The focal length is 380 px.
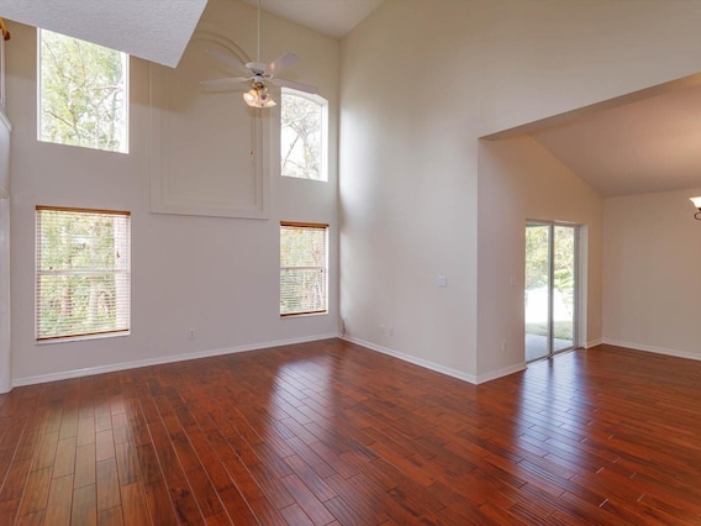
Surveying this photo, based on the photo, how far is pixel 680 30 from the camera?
2634 millimetres

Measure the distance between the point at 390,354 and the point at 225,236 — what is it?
305 centimetres

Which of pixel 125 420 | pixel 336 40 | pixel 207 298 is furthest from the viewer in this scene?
pixel 336 40

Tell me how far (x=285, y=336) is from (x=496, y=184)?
4.01 m

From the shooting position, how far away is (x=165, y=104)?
5306 millimetres

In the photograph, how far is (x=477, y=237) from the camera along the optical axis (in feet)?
14.1

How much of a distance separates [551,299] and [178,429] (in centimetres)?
507

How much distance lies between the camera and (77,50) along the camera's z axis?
483 centimetres

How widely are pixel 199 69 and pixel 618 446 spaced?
6.59 metres

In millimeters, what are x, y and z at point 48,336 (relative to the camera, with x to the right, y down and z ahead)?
(-3587, 875, 4681)

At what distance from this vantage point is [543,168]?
5058 mm

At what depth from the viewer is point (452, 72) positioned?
459cm

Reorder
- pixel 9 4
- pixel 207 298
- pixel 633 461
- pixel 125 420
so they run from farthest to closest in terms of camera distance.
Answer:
pixel 207 298 → pixel 125 420 → pixel 633 461 → pixel 9 4

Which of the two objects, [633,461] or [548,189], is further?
[548,189]

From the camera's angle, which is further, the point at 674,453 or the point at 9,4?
the point at 674,453

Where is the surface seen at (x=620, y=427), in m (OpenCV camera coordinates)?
(2.34, 1.43, 3.17)

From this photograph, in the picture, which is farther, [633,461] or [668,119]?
[668,119]

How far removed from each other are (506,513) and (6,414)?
14.4ft

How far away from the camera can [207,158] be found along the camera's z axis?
566 centimetres

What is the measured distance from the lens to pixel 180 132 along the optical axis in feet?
17.8

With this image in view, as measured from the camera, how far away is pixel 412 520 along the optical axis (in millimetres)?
2109

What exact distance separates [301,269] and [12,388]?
12.6 ft

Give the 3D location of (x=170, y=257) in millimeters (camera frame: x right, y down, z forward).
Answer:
(-2477, -78, 5359)
